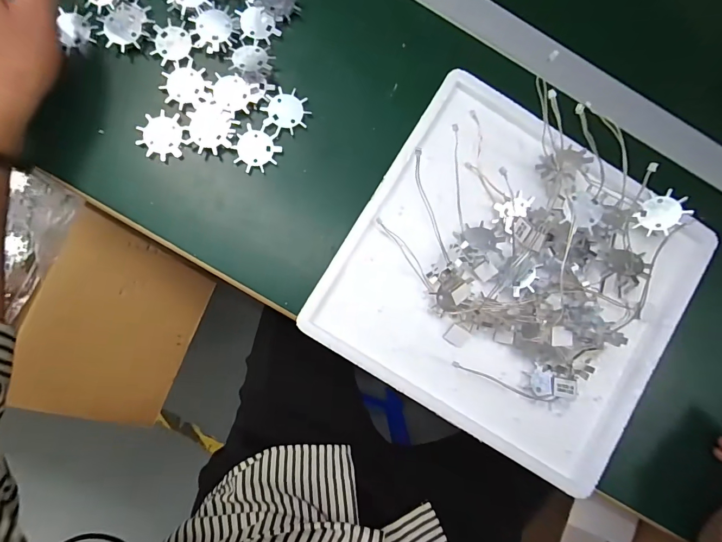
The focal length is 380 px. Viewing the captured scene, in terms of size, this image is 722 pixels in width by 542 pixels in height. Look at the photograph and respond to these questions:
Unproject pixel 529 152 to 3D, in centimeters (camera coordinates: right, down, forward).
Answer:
(14.3, -10.1, 32.5)

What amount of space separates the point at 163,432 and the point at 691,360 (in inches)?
42.10

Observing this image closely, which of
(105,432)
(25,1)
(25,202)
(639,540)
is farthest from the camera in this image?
(105,432)

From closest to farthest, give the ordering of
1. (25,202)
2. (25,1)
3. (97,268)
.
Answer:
(25,1) → (97,268) → (25,202)

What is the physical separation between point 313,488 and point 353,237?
1.059 feet

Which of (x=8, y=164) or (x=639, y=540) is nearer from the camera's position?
(x=8, y=164)

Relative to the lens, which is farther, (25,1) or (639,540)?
(639,540)

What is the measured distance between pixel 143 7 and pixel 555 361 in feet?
1.445

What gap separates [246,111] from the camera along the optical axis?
314 millimetres

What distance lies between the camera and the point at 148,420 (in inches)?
22.77

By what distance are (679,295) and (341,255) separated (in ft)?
0.942

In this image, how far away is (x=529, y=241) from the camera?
0.293m

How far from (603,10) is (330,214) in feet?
2.532

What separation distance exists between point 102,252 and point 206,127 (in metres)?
0.323

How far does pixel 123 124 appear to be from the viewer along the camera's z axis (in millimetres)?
312

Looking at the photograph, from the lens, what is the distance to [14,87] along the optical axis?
0.256 metres

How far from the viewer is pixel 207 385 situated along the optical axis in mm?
1003

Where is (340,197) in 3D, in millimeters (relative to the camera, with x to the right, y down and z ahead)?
(-17, -62, 321)

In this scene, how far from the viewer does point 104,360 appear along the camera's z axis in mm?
547

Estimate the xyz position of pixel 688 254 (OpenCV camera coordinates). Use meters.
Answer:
(0.285, -0.014, 0.332)

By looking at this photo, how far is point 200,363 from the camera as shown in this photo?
1003 millimetres

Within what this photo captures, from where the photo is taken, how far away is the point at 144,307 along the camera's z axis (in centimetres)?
56.1

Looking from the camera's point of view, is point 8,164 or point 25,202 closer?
point 8,164
